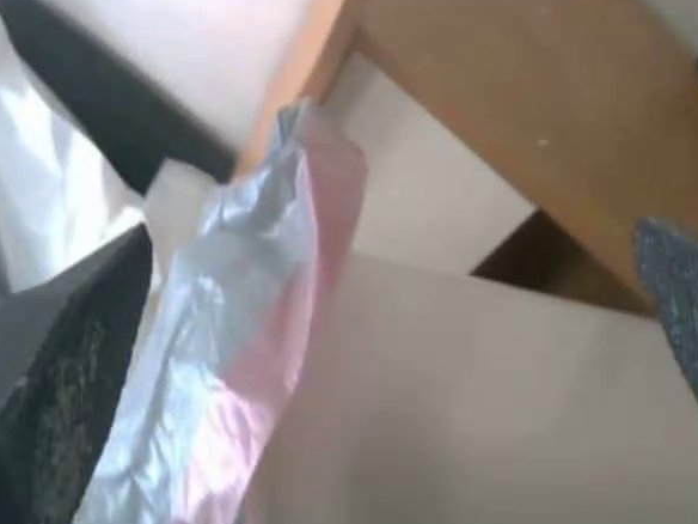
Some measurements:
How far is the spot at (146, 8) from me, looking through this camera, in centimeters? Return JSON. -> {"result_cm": 76.5}
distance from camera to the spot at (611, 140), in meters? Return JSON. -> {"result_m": 0.452}
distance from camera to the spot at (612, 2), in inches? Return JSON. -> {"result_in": 22.4}
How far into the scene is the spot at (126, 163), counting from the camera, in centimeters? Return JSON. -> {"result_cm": 82.2}
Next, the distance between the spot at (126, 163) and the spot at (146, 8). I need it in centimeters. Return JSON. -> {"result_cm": 16.7}
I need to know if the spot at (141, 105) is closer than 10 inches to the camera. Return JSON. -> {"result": false}
